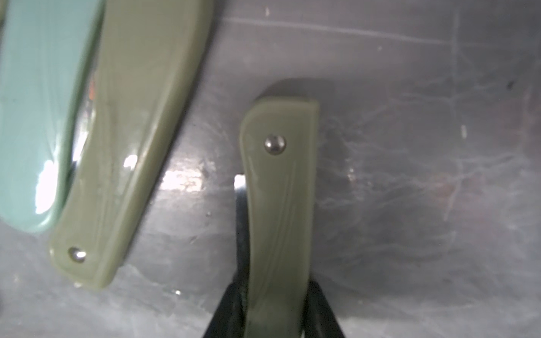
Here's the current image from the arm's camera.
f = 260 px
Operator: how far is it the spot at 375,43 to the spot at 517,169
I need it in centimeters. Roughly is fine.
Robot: Approximately 6 cm
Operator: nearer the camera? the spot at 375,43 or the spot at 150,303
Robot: The spot at 375,43
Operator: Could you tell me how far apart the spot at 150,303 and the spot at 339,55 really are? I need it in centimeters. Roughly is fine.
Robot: Approximately 10 cm
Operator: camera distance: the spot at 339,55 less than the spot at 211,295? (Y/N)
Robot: Y
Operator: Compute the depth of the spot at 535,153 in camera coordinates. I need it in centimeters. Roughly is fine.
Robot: Approximately 7 cm
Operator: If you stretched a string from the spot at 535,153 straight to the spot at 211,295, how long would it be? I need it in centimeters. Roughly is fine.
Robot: Approximately 11 cm
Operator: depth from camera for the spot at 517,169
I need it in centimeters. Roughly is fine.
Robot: Approximately 8 cm
